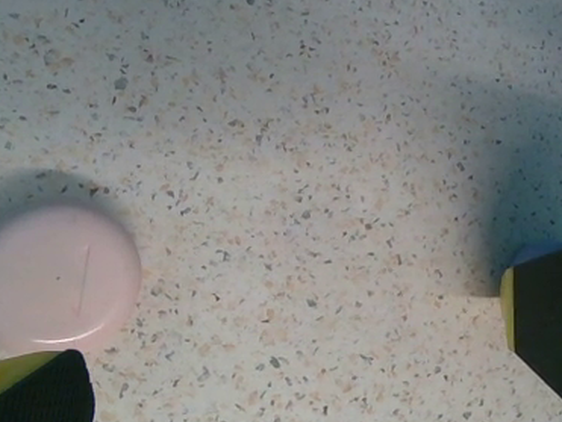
**Question:** Find the depth of the round pink charging case at (x=52, y=276).
**Answer:** 0.188m from the camera.

**Question:** Which of the spot at pixel (x=438, y=176) and the spot at pixel (x=137, y=307) is the camera farther from?
**Answer:** the spot at pixel (x=438, y=176)

**Question:** The round pink charging case at (x=52, y=276) from the spot at pixel (x=128, y=29), distance?
**Answer:** Best guess: 0.092m.

**Question:** Could you estimate how far the spot at pixel (x=346, y=177) is from the camera?
**Answer:** 0.249m, roughly.

**Question:** Estimate the camera's range to the spot at pixel (x=128, y=29).
**Answer:** Close to 0.220m.

**Question:** What is the depth value of the spot at pixel (x=417, y=123)?
**Answer:** Looks like 0.265m.

